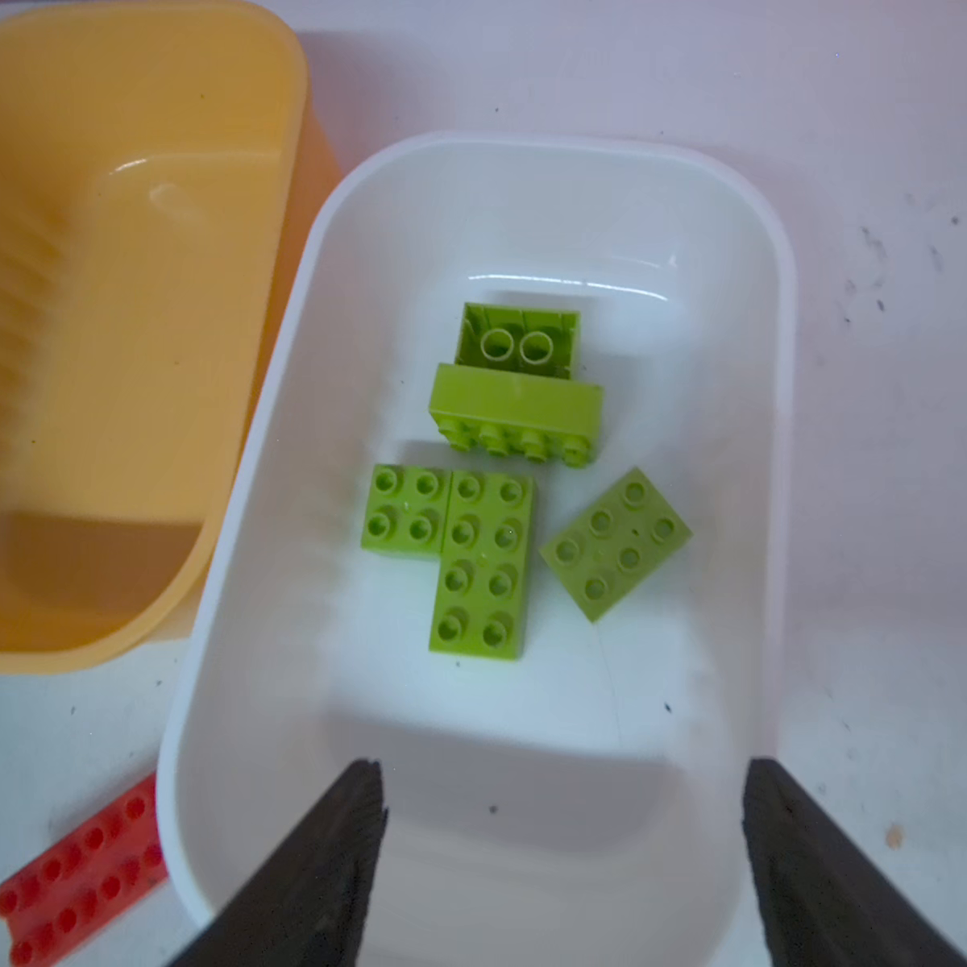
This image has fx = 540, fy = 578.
With a barrier placed midway between the studs-up red lego at [62, 898] and the lime green brick at [524, 414], which side of it in the image, left or right, would the arm reach to grab the studs-up red lego at [62, 898]?
=> left
If tape were laid horizontally from the left edge of the picture, which would it reach only using more tape, the green lego at [625, 535] or the studs-up red lego at [62, 898]?
=> the green lego
Sliding a ruler held flat across the picture from its top edge downward, which of the green lego at [625, 535] or the studs-up red lego at [62, 898] does the ruler reach first?
=> the green lego
